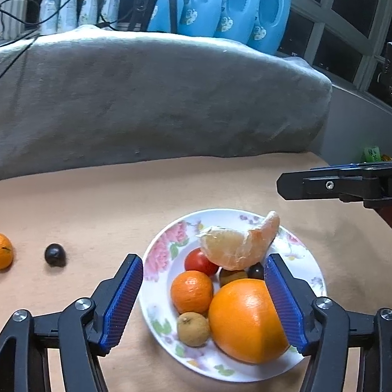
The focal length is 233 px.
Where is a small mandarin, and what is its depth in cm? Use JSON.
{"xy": [191, 292], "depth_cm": 17.1}
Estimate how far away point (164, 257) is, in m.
0.210
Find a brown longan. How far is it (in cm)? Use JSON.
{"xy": [193, 328], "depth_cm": 14.8}
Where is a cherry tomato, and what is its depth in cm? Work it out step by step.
Location: (199, 262)
Edges: (188, 254), (211, 278)
Span in the image = √((211 - 188)² + (278 - 254)²) = 33 px
True span ≈ 3.1 cm
Distance from the camera = focal length × true span / span in the image = 233 × 3.1 / 33 = 21.9 cm
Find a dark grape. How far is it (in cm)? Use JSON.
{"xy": [54, 254], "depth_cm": 18.7}
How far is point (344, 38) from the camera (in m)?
1.104
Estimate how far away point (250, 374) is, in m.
0.135
